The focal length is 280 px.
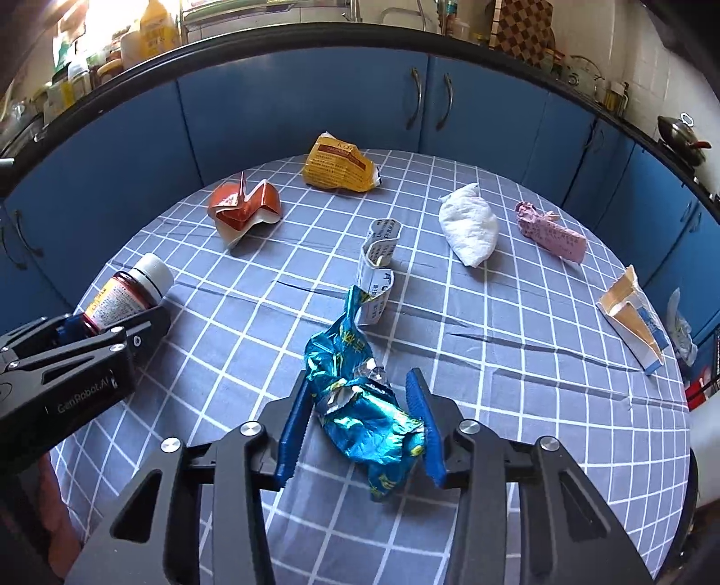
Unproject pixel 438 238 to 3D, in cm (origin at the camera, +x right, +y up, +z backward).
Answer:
(6.0, 5.2, -20.4)

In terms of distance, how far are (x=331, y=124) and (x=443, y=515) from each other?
453 mm

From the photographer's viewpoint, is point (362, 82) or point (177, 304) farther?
point (362, 82)

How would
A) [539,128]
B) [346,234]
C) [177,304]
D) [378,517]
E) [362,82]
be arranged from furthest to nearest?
1. [539,128]
2. [362,82]
3. [346,234]
4. [177,304]
5. [378,517]

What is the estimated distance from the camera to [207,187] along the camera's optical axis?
0.831 feet

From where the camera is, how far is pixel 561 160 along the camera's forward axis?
0.61 meters

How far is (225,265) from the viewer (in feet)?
0.60

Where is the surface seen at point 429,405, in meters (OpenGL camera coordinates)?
(0.024, -0.035, -0.090)

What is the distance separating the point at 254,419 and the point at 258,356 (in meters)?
0.04

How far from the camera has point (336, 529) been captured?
9.1 cm

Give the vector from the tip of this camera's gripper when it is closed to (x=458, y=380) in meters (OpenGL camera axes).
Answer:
(0.051, -0.003, -0.007)

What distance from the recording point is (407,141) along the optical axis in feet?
1.38

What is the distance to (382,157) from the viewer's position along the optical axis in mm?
292

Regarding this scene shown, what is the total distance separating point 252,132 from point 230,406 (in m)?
0.36

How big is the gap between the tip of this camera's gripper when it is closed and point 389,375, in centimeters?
1.6

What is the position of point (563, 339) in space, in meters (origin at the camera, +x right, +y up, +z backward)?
(0.139, -0.024, -0.150)

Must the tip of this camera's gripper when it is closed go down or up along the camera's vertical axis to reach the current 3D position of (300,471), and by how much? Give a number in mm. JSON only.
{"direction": "down", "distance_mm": 39}

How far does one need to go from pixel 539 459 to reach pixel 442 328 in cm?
10.2

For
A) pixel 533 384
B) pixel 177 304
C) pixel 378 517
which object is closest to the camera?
pixel 378 517

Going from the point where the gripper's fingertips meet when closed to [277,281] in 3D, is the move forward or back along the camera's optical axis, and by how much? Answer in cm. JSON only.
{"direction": "forward", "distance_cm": 4.5}

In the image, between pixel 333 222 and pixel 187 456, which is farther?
pixel 333 222

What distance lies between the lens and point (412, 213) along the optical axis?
22.3cm

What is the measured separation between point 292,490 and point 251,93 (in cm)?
41.4

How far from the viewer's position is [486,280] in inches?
7.05

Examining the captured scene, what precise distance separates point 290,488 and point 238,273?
0.457 feet

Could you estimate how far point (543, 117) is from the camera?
0.46 metres
